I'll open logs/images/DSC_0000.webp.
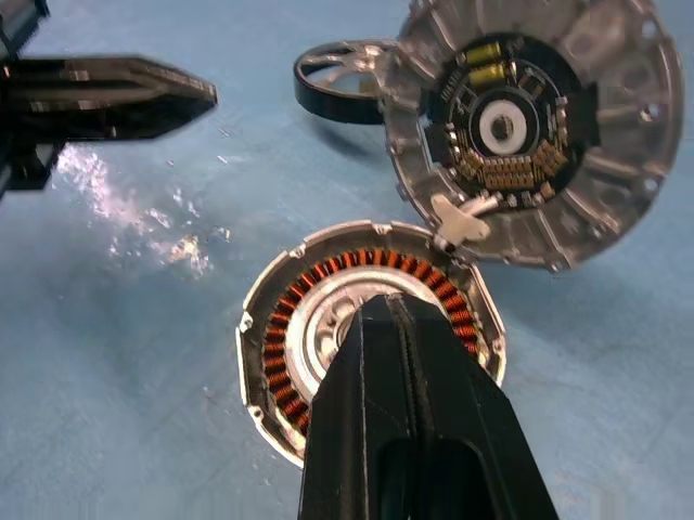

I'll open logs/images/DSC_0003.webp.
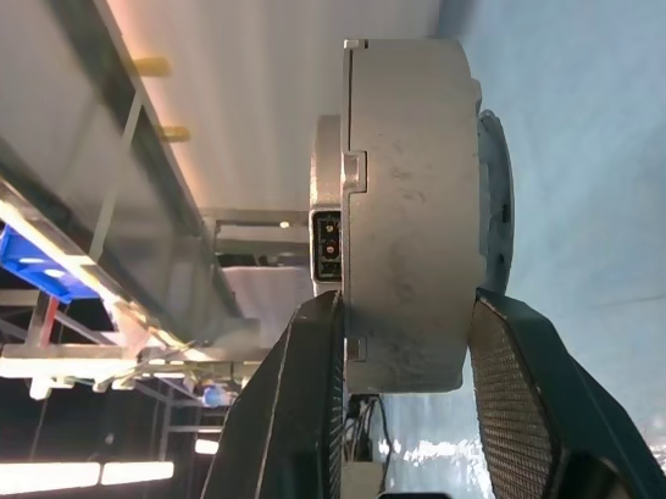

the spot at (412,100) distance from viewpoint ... 9.5 cm.
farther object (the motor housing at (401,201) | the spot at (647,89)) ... The spot at (647,89).
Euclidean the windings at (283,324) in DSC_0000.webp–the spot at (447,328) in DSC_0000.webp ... 9.8 cm.
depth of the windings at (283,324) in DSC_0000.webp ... 16.7 cm.
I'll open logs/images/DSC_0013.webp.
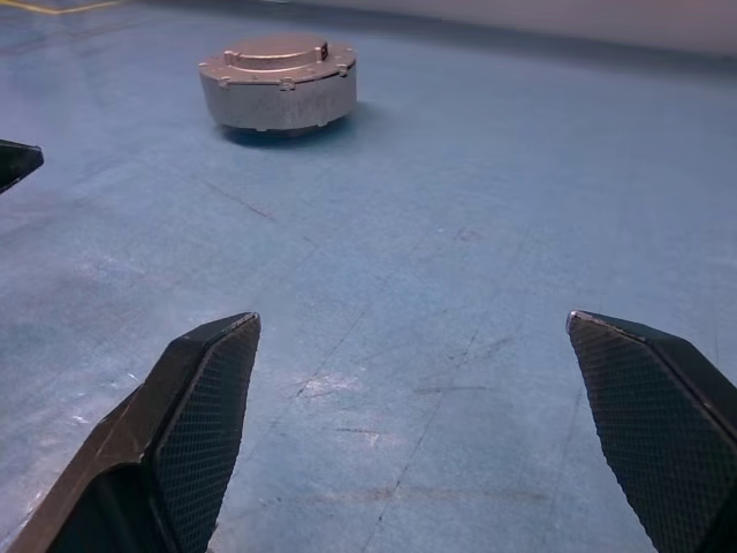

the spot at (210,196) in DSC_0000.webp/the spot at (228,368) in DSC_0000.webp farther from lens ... The spot at (210,196) in DSC_0000.webp.
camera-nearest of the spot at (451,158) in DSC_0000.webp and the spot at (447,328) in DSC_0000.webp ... The spot at (447,328) in DSC_0000.webp.
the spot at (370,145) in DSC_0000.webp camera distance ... 24.7 cm.
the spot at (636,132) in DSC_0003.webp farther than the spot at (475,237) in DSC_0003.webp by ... 11.5 cm.
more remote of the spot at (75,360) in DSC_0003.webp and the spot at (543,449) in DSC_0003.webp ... The spot at (75,360) in DSC_0003.webp.
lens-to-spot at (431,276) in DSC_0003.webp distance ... 9.0 cm.
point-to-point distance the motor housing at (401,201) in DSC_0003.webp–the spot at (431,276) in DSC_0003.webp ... 1.5 cm.
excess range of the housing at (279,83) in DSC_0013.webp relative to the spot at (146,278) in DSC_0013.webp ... 6.3 cm.
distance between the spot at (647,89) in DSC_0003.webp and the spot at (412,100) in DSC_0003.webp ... 16.0 cm.
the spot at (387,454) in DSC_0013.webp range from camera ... 13.1 cm.
